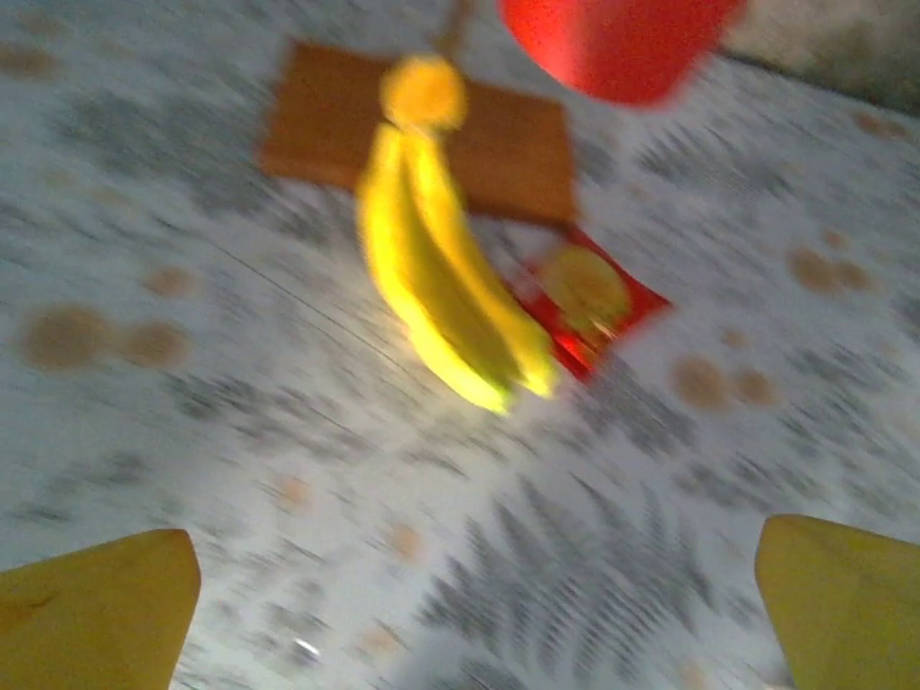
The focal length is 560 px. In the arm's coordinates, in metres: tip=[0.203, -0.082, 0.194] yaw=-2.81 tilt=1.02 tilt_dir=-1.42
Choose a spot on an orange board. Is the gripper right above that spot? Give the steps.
Orange board: pixel (509, 154)
Going straight down, the gripper lands at: (362, 630)
Error right in the picture ≈ 0.074 m
Error up in the picture ≈ 0.299 m
Picture right, in the arm's axes = (cos(yaw), sin(yaw)) = (cos(-2.81), sin(-2.81)) = (-0.946, -0.326)
Picture up, in the arm's axes = (-sin(yaw), cos(yaw)) = (0.326, -0.946)
Move = error right × picture right + error up × picture up = 0.074 × (-0.946, -0.326) + 0.299 × (0.326, -0.946) = (0.027, -0.307) m
Goal = tip + move = (0.203, -0.082) + (0.027, -0.307) = (0.230, -0.389) m
Length of the move = √(0.027² + (-0.307)²) = 0.308 m
Lined up (within 0.02 m)? 0.308 ≥ 0.02, so no
